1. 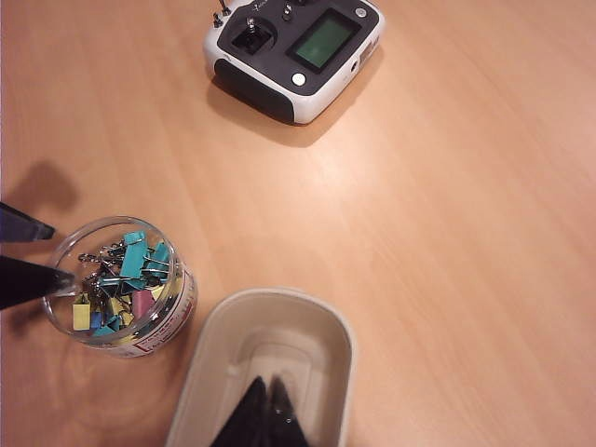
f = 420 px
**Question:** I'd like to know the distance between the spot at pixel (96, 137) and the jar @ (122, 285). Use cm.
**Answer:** 20.6

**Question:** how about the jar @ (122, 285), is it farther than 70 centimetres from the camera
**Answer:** no

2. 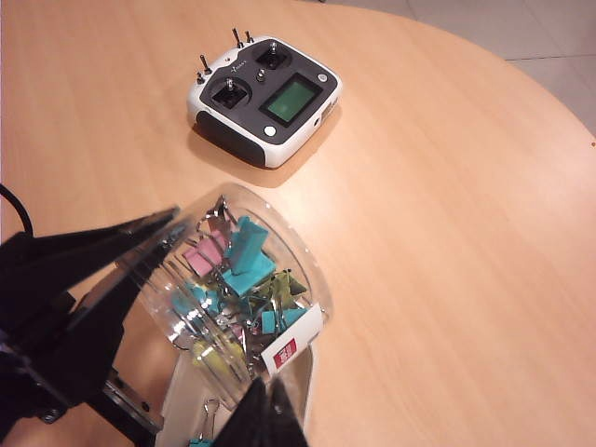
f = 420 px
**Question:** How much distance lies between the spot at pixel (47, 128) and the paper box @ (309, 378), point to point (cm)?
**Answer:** 46.5

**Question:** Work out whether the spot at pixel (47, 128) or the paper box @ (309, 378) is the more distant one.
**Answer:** spot at pixel (47, 128)

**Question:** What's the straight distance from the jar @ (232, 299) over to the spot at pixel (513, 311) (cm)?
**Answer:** 34.9

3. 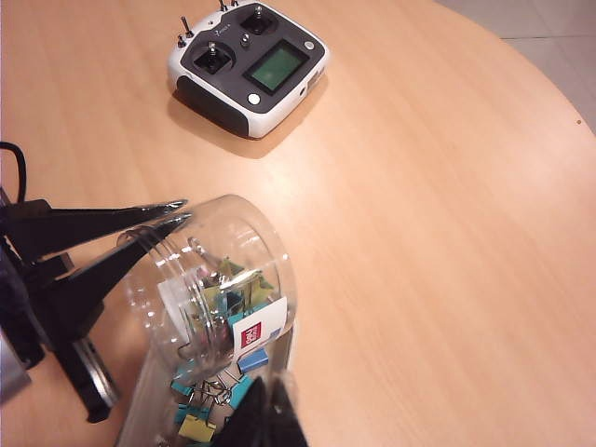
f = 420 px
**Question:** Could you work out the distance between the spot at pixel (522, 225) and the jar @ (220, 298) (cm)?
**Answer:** 38.5

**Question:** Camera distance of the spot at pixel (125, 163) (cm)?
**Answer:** 48.3

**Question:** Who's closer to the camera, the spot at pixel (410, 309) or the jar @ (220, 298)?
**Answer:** jar @ (220, 298)

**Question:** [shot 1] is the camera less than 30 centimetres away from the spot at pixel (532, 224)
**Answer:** no

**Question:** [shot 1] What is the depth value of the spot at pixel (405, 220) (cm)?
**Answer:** 40.0

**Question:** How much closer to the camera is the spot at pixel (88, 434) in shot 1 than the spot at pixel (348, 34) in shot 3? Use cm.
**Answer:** 29.3

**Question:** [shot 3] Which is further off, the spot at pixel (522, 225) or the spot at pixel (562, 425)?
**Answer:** spot at pixel (522, 225)

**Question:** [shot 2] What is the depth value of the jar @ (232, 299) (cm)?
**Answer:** 20.2

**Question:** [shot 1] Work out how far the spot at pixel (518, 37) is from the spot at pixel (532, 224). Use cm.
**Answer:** 24.9

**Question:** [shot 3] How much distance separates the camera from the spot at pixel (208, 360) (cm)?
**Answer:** 24.4

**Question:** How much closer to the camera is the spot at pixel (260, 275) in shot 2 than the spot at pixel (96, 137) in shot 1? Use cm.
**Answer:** 25.4

